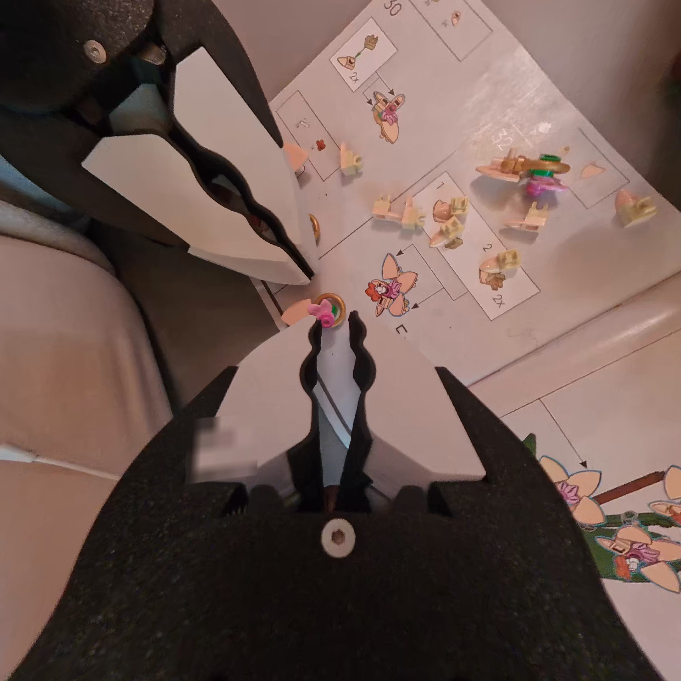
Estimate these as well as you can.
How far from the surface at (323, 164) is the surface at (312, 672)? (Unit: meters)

0.191 meters.

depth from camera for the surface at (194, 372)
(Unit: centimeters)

19.1 centimeters.

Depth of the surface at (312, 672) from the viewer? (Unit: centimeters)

3.7 centimeters.

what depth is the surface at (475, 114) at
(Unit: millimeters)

140 millimeters.

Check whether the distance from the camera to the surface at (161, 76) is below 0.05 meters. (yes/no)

No.

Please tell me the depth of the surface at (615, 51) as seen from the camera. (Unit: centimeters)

12.3 centimeters.

